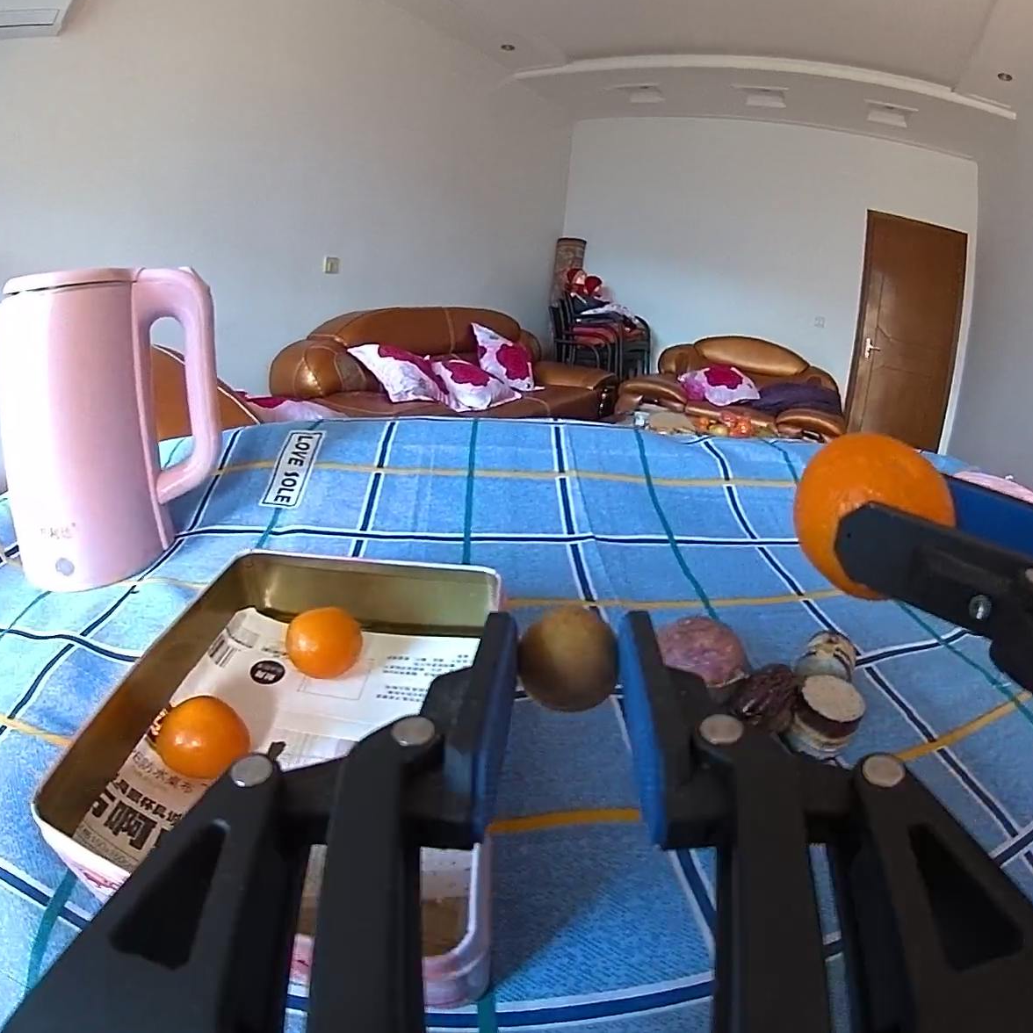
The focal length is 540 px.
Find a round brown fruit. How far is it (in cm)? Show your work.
Position in the image: (570, 646)
Edges: (567, 606), (567, 711)
Span in pixels = 711 − 606 = 105 px
Real span ≈ 2.5 cm
Distance from the camera = focal length × real span / span in pixels = 540 × 2.5 / 105 = 12.9 cm
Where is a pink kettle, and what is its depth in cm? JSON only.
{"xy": [106, 520], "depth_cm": 26.3}
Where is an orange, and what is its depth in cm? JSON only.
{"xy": [326, 639], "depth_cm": 22.6}
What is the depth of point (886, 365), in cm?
362.6
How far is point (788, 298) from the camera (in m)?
3.775
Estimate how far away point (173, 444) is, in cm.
43.5
